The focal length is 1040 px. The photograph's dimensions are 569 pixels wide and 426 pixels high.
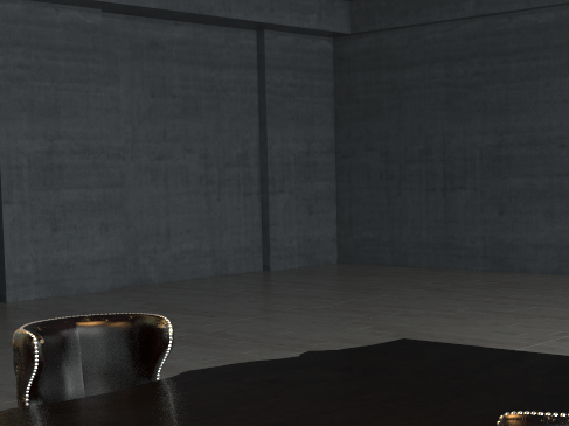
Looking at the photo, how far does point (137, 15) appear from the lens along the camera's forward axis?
14747 millimetres

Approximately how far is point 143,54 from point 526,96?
219 inches

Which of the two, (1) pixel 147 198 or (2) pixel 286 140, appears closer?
(1) pixel 147 198

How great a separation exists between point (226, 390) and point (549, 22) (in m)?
12.9

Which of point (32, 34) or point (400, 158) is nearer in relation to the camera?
point (32, 34)

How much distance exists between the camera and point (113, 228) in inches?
571

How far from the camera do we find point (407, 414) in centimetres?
255

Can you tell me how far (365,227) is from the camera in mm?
17274

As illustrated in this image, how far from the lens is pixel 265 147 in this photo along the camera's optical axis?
16481 mm

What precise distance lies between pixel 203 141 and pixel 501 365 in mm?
12782

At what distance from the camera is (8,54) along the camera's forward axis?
13098mm

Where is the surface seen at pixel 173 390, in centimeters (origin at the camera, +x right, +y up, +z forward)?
(-31, -50, 292)

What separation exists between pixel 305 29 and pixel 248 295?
5.22 meters

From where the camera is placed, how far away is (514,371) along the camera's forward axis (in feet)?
10.1

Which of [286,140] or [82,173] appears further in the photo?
[286,140]

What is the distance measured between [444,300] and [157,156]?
16.5 ft

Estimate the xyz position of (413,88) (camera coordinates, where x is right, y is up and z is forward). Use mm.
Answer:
(2037, 1975, 16492)

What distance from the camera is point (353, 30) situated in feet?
55.9

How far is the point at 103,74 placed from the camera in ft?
46.4

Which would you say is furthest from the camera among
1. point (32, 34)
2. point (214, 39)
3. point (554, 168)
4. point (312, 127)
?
point (312, 127)

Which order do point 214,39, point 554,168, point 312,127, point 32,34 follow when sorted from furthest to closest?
point 312,127 → point 214,39 → point 554,168 → point 32,34

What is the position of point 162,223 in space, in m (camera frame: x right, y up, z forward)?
(-1.77, -0.16, 15.14)

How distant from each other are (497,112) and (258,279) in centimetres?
432
